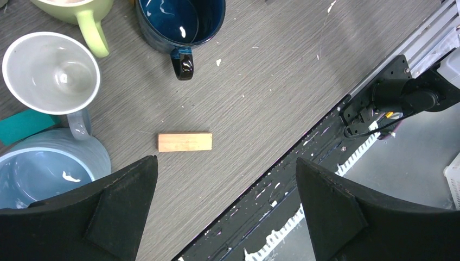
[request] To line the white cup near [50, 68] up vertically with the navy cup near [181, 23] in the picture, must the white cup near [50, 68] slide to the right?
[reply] yes
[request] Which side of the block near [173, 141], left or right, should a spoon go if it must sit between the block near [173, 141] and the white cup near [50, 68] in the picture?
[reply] left
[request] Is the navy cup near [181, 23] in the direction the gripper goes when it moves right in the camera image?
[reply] no
